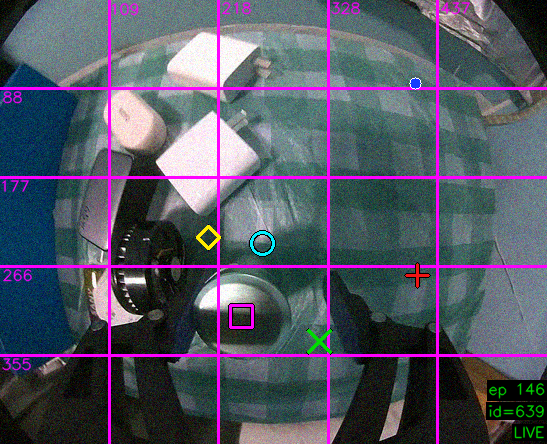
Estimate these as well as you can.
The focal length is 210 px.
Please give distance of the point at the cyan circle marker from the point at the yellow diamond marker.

Estimated: 3.7cm.

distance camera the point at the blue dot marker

It's 13.7cm away.

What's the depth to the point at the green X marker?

Depth: 13.8cm.

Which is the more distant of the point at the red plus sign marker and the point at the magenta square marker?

the point at the red plus sign marker

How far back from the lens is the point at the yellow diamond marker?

I'd say 14.1cm.

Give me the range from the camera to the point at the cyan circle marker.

Somewhere near 14.1cm.

